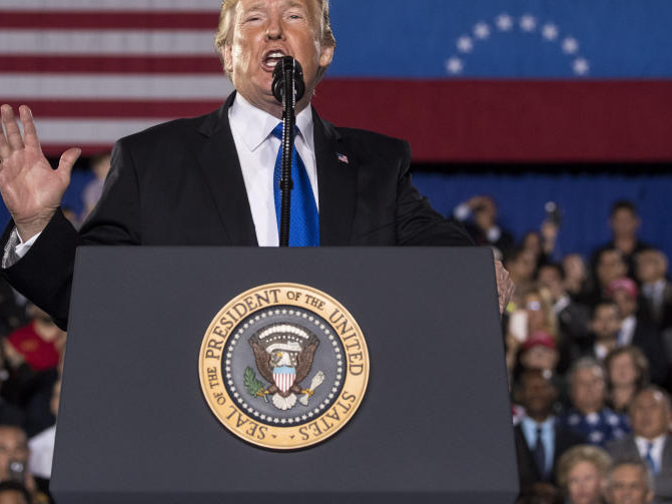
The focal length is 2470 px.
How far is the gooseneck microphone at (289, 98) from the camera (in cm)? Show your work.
Edges: (288, 55), (288, 246)
Real size parallel to the image plane ≈ 26.5 cm
Size in pixels = 246 − 55 = 191 px
Distance = focal length × real size / size in pixels = 2470 × 26.5 / 191 = 342.7 cm
